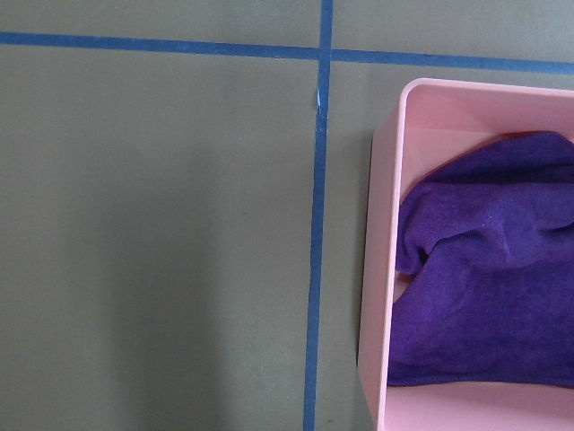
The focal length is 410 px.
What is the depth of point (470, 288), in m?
0.360
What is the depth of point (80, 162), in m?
0.349
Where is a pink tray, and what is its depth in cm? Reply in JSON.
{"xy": [441, 118], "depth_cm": 33.1}
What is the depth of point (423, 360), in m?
0.366
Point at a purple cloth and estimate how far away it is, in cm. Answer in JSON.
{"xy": [485, 310], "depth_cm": 36.5}
